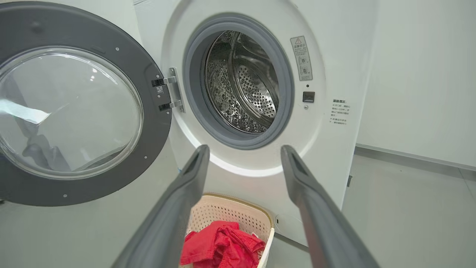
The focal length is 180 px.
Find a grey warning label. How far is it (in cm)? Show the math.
Pixel: (298, 41)
Opposite edges: (297, 36), (307, 80)
Apparent size = √((307 − 297)² + (80 − 36)²) = 45 px
Real size ≈ 7.6 cm
Distance from the camera = focal length × real size ÷ apparent size = 180 × 7.6 ÷ 45 = 30.4 cm
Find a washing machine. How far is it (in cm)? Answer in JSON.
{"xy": [235, 75], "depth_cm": 79.0}
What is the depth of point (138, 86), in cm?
45.5
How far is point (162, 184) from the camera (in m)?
0.88
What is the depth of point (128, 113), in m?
0.45
